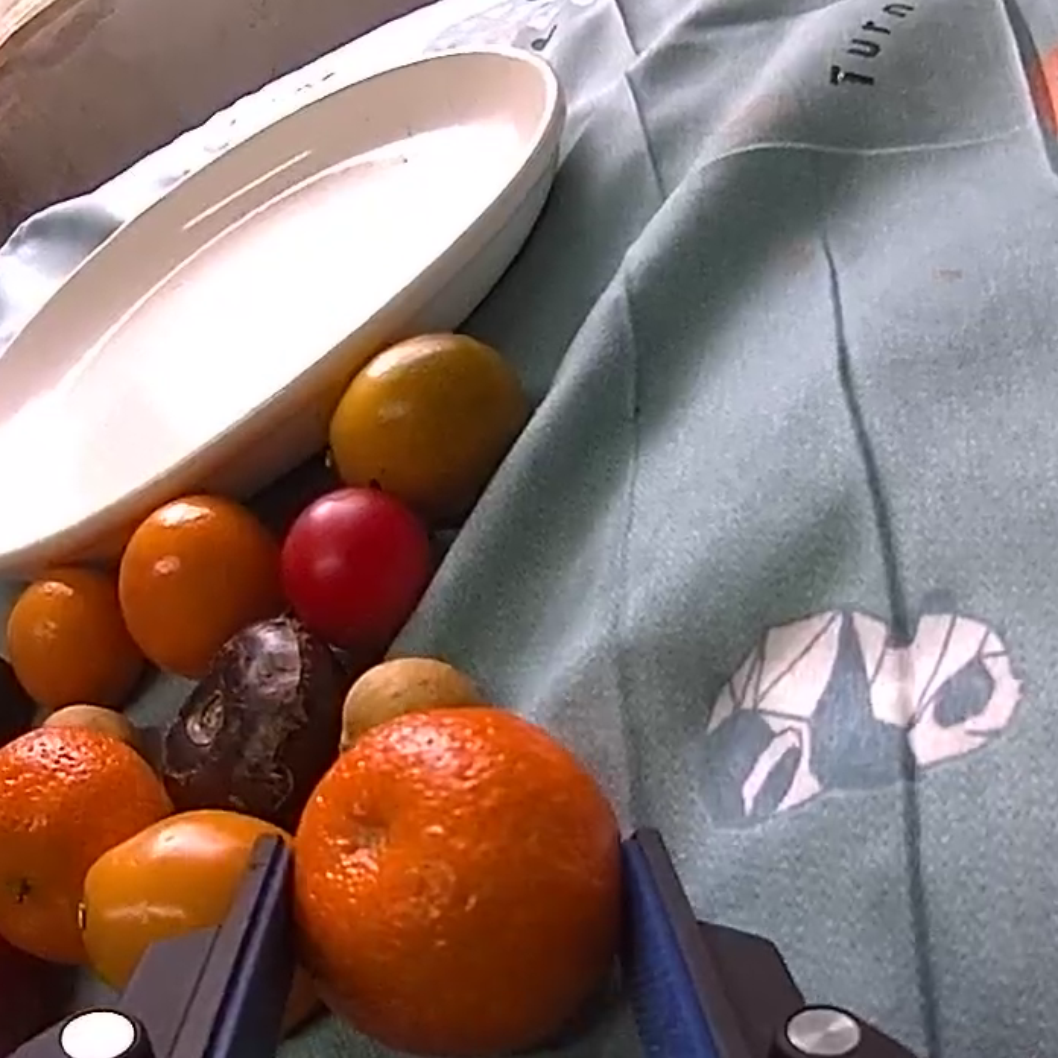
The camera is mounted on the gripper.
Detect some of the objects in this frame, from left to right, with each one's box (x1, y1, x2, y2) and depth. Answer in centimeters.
1. dark avocado: [161, 617, 347, 830], 15.9 cm
2. red tomato: [281, 488, 432, 652], 17.4 cm

